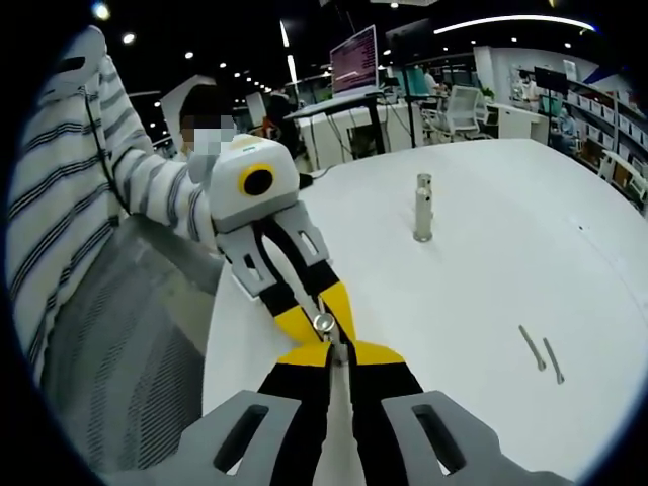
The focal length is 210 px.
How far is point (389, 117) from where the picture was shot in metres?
1.68

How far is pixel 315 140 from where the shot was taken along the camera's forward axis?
187.2cm

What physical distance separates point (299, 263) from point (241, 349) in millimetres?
117

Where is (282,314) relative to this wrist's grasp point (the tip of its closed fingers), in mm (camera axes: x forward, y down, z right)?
(13, -17, -38)

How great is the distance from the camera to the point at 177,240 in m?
0.27

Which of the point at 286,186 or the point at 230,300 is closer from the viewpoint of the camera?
the point at 286,186

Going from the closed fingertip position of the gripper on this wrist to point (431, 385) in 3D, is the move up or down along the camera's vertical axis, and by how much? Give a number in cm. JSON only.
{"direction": "down", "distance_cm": 4.4}

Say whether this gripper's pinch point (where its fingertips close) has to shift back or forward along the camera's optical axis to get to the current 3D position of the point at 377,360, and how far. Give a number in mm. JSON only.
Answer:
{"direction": "back", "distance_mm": 40}

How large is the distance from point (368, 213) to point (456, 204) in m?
0.15

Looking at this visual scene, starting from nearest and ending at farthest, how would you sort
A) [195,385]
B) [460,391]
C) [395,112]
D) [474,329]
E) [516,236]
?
[460,391]
[474,329]
[195,385]
[516,236]
[395,112]

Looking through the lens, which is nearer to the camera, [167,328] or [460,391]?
[460,391]

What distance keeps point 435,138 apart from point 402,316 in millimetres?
2922

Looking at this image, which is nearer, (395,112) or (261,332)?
(261,332)

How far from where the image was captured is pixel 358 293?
21.8 centimetres

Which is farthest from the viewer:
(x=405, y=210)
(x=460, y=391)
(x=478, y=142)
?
(x=478, y=142)

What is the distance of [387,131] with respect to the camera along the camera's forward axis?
5.779ft

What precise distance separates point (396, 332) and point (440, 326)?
41 mm

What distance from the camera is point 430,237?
0.825 feet

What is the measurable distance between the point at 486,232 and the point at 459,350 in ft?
0.57

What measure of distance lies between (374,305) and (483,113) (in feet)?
11.90

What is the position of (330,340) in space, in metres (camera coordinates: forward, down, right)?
(0.131, 0.060, -0.002)

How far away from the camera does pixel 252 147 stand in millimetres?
126

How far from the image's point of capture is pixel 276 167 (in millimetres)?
138

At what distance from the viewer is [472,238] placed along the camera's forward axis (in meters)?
0.23

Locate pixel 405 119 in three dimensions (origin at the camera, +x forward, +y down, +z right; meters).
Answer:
(1.662, -1.189, 0.665)

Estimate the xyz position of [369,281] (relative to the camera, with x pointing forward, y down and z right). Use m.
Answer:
(0.226, 0.036, 0.038)

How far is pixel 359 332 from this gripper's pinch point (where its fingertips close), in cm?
6.3
